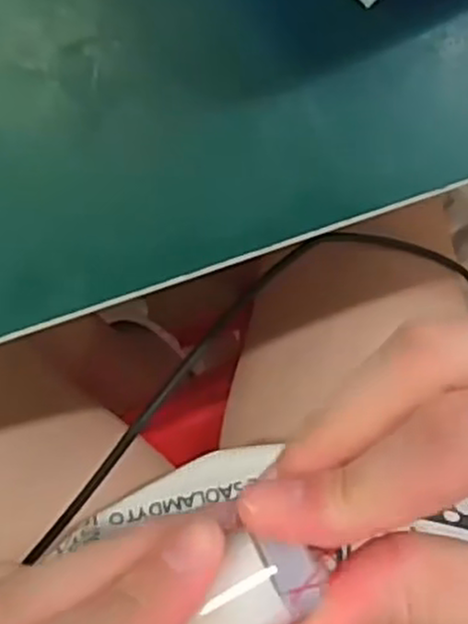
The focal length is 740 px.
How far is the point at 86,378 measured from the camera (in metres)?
0.53

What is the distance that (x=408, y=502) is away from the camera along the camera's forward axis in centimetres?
12.4

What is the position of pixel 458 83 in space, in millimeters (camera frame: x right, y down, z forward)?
(70, -72, 222)

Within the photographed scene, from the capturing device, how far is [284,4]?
0.22 meters

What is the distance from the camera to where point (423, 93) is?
0.734ft

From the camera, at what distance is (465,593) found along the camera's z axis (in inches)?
5.25

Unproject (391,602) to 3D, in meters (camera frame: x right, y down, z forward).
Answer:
(0.028, 0.052, 0.132)

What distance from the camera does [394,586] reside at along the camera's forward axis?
13.2 cm

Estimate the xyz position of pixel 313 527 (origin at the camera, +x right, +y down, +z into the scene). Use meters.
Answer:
(0.014, 0.038, 0.130)

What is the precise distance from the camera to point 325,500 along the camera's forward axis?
13.1 centimetres

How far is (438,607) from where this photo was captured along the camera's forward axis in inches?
5.25

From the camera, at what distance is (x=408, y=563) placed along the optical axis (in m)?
0.13
